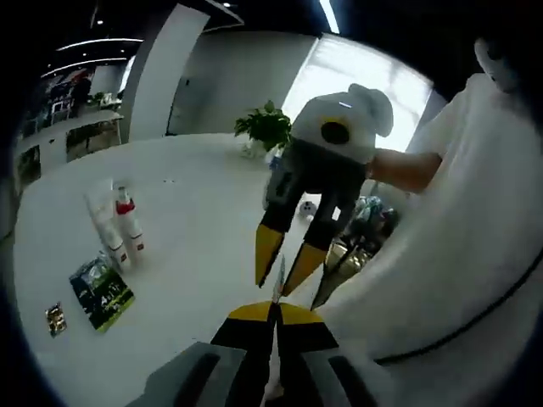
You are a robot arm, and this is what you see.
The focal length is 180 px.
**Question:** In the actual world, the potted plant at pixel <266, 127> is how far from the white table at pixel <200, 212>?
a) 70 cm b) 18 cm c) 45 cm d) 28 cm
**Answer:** a) 70 cm

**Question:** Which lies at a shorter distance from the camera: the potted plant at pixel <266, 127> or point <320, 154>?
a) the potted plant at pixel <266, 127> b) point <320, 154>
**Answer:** b) point <320, 154>

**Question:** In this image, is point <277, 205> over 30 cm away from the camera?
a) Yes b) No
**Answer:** b) No

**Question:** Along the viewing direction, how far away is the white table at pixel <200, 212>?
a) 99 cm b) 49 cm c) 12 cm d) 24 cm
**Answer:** b) 49 cm

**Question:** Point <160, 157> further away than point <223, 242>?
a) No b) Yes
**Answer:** b) Yes

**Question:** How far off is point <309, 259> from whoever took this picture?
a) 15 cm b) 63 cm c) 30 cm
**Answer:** a) 15 cm

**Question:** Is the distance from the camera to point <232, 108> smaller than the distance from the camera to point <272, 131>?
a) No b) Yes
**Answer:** a) No

